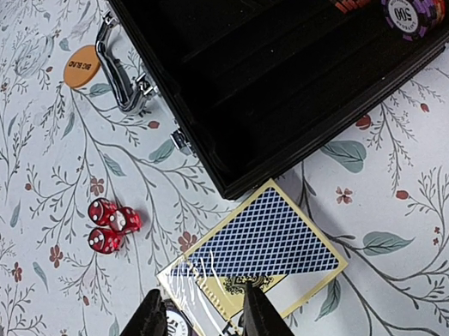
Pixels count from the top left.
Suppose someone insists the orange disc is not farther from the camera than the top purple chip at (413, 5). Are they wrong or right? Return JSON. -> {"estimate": "wrong"}
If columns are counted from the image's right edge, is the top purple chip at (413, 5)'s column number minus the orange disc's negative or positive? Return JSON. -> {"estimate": "negative"}
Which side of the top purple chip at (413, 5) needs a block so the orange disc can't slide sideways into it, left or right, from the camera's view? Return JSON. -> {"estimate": "left"}
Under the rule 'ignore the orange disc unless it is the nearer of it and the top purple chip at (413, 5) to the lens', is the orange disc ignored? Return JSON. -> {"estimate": "yes"}
